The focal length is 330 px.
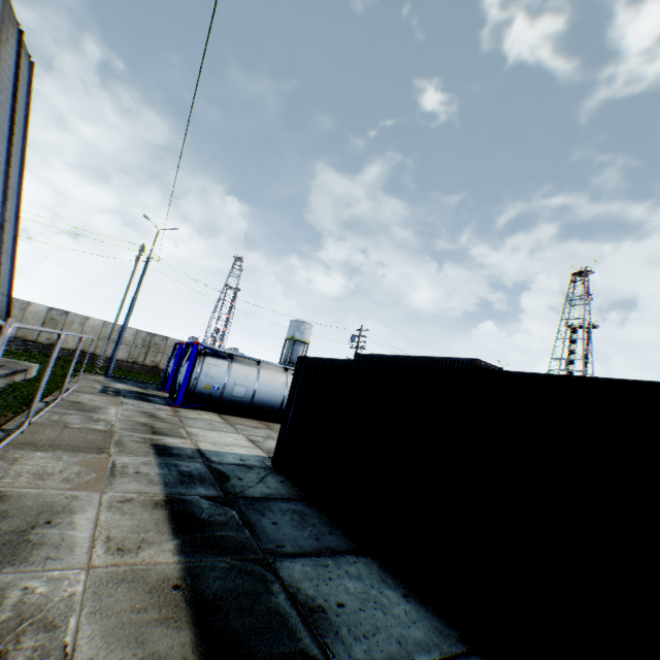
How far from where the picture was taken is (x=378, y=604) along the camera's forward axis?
3.84m

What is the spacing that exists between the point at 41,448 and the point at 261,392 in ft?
34.6

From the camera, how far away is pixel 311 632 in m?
3.15

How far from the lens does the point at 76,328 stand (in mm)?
26234

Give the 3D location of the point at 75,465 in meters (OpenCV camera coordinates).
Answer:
(-4.44, 2.37, 5.76)

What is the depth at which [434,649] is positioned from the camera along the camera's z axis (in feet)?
10.9

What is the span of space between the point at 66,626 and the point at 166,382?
19.6m

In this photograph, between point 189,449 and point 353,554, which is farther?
point 189,449

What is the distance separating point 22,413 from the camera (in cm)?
884

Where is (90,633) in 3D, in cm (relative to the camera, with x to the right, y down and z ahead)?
(-188, 239, 259)

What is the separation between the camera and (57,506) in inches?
169

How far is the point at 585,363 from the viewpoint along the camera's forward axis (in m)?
61.2

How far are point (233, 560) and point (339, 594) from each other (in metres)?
1.33

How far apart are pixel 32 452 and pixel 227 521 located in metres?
3.93

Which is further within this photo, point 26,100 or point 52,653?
point 26,100

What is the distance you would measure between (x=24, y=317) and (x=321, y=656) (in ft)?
104

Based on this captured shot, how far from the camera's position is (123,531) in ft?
13.4

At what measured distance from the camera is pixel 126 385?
60.0 ft

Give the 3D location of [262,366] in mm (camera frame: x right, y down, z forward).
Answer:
(-3476, 1884, 16984)

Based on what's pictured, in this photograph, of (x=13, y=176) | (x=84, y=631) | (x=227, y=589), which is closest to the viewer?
(x=84, y=631)

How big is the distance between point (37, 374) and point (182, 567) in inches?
610

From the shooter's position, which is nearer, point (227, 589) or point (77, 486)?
point (227, 589)

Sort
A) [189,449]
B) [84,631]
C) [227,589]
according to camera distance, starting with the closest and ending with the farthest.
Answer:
[84,631], [227,589], [189,449]
